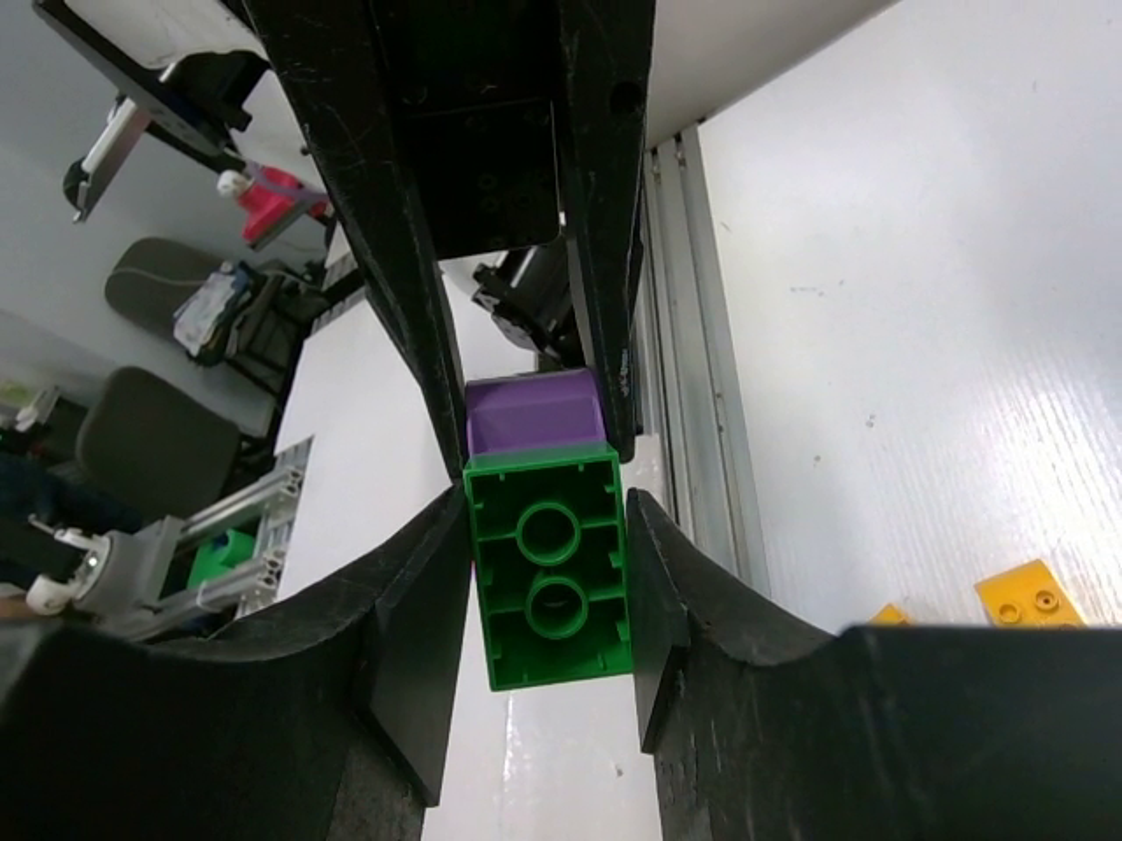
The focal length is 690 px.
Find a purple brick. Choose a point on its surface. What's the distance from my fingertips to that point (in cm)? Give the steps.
Where the fingertips would meet: pixel (549, 504), depth ≈ 14.9 cm
Purple brick: pixel (539, 410), depth ≈ 15.8 cm
Forward = object depth - fingertip depth = 15.8 - 14.9 = 0.9 cm
Right of the fingertips ≈ -0.3 cm
Down from the fingertips ≈ -2.0 cm
Straight-line distance = sqrt(forward^2 + right^2 + down^2) = sqrt(0.9^2 + (-0.3)^2 + (-2.0)^2) = 2.2 cm
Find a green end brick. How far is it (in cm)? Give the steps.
Pixel: (547, 507)
Edge pixels: (539, 451), (565, 680)
Size in the image = sqrt((565 - 539)^2 + (680 - 451)^2) = 230 px
Real size ≈ 5.0 cm
Depth = focal length * real size / size in the image = 690 * 5.0 / 230 = 15.0 cm
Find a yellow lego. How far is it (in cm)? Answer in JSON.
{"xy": [1022, 596], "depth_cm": 31.0}
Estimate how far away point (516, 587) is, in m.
0.14
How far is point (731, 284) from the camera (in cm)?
56.6
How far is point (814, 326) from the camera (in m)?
0.49
